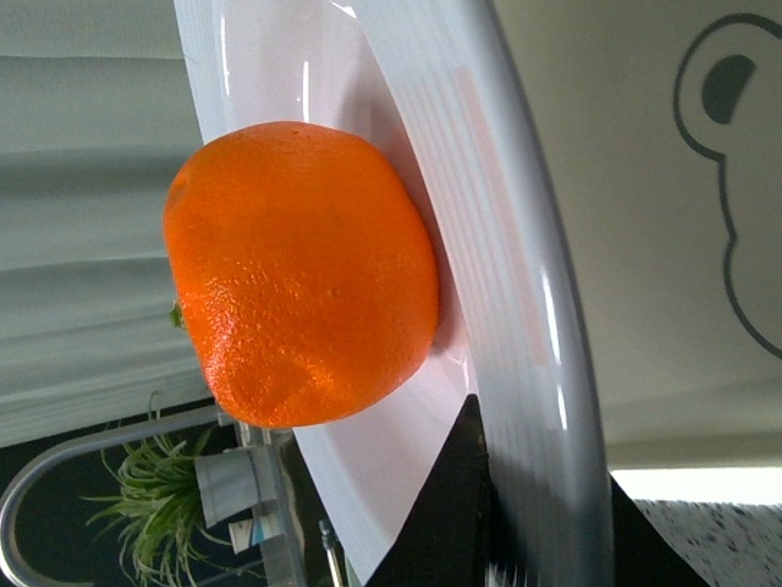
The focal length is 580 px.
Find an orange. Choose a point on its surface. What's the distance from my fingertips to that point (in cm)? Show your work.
Where the fingertips would meet: at (488, 410), depth ≈ 10.0 cm
Orange: at (306, 284), depth ≈ 11.6 cm
Forward = object depth - fingertip depth = 11.6 - 10.0 = 1.6 cm
Right of the fingertips ≈ -3.5 cm
Down from the fingertips ≈ -2.2 cm
Total distance = sqrt(forward^2 + right^2 + down^2) = sqrt(1.6^2 + (-3.5)^2 + (-2.2)^2) = 4.4 cm
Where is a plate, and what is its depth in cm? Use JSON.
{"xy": [342, 58], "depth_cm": 14.6}
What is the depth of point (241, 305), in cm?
11.5
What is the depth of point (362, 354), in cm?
12.4
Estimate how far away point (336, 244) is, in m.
0.119
